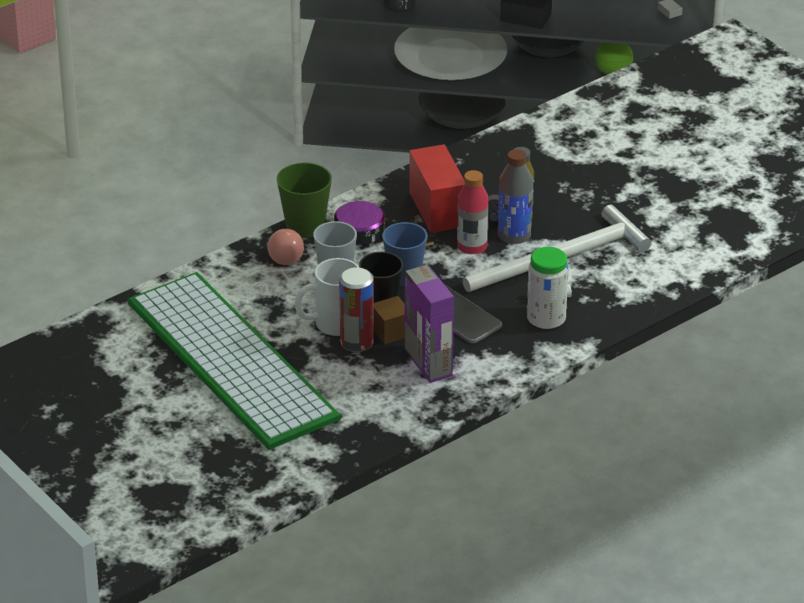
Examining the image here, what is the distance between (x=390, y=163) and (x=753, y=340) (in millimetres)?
932

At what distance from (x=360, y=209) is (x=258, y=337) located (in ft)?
1.17

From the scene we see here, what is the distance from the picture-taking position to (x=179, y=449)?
4.36m

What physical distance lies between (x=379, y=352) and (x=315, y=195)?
32.7 centimetres

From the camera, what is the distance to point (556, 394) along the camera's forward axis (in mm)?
5497

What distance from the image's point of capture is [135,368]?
4.51 metres

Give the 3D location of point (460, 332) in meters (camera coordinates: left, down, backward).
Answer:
(-0.093, 0.050, -4.569)

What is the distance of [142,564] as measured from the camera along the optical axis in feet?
13.63

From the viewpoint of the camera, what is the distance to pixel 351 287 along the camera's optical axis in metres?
4.46

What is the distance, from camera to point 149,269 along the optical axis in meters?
5.81

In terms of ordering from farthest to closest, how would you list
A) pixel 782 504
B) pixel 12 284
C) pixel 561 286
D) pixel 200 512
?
pixel 12 284
pixel 782 504
pixel 561 286
pixel 200 512

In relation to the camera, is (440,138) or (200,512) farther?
(440,138)

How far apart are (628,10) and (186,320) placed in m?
1.74

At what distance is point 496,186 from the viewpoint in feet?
16.08

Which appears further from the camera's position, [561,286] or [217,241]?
[217,241]

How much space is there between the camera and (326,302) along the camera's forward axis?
454.0 centimetres

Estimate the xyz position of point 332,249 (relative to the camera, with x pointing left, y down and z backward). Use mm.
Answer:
(111, -84, -4596)
